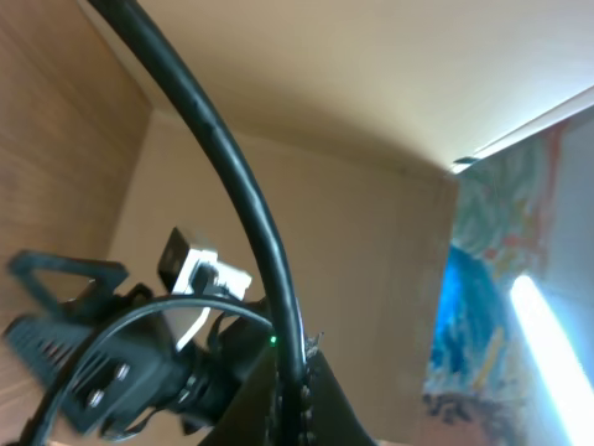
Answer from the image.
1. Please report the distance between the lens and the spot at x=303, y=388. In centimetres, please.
7.2 cm
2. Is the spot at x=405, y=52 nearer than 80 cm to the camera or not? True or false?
true
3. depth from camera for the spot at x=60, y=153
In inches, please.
25.5 in
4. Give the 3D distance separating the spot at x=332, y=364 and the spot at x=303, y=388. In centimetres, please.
88.0 cm
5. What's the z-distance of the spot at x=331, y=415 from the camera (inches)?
2.4 in
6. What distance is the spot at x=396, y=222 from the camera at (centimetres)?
94.3 cm
